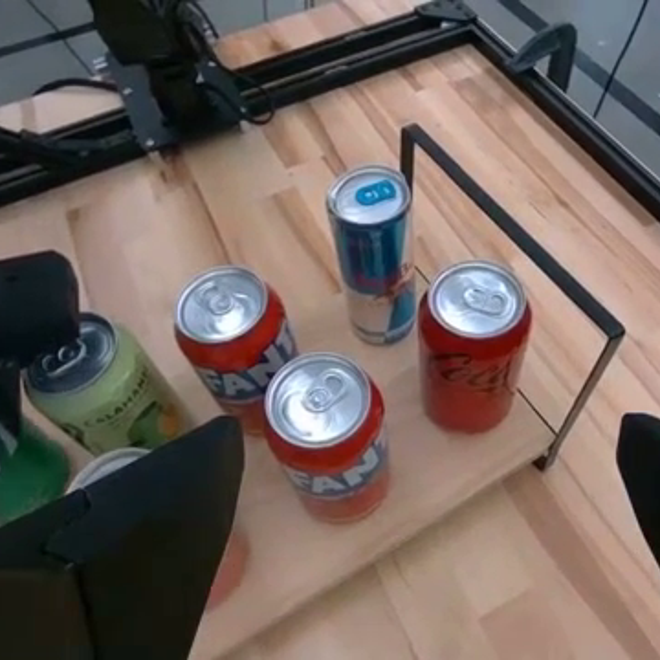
**which object is farther from the fingertips, the green can located at (x=96, y=384) or the red can located at (x=473, y=308)? just the name please. Format: JSON**
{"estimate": "green can"}

**Does moving the gripper forward 7.3 inches result in the fingertips stopping short of the slim blue can located at (x=369, y=198)? Format: JSON**
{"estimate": true}

**in the image, relative to the slim blue can located at (x=369, y=198), is the green can located at (x=96, y=384) left or right? Format: JSON**
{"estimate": "left"}

**With respect to the image's vertical axis, is the green can located at (x=96, y=384) displaced down or up from the slim blue can located at (x=369, y=198)? Format: JSON**
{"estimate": "down"}

